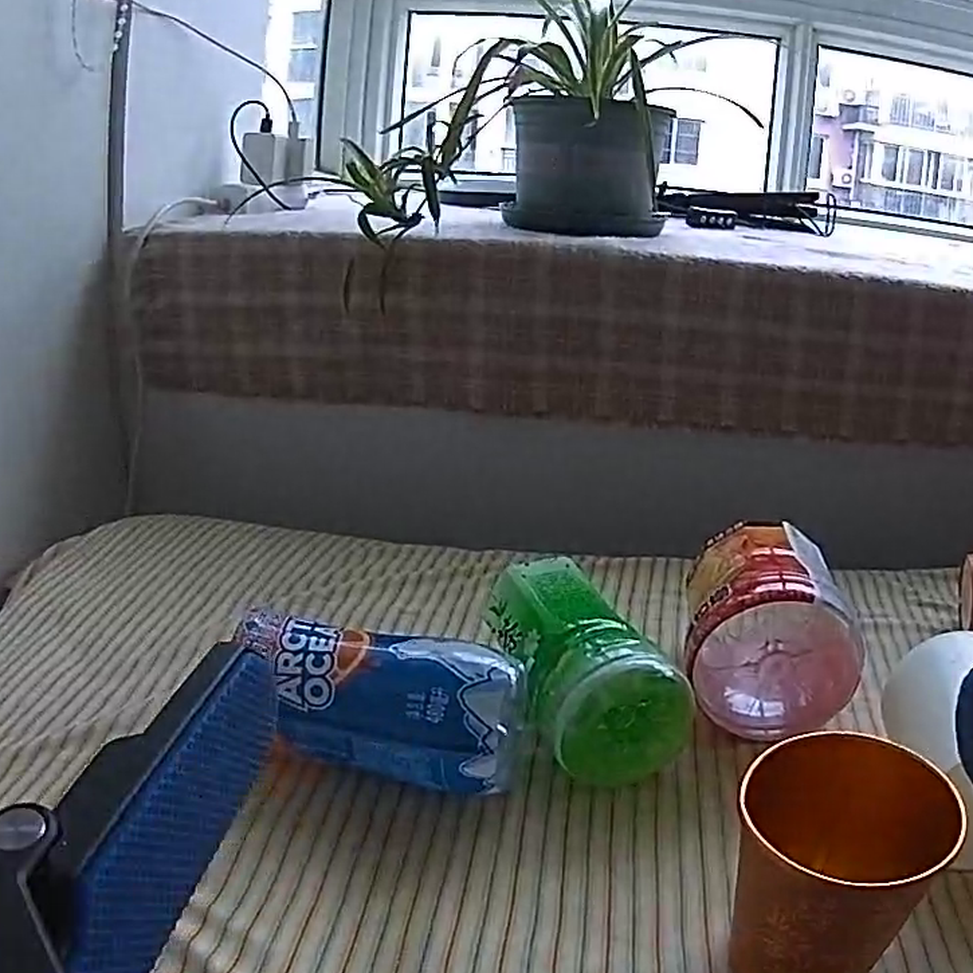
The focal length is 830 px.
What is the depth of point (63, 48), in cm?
46.4
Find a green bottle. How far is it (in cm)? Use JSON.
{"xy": [608, 697], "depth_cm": 32.1}
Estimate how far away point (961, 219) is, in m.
1.372
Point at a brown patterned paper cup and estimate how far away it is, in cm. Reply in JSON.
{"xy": [847, 824], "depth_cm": 25.9}
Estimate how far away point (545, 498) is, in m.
0.645
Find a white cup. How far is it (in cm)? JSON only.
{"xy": [922, 690], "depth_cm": 32.8}
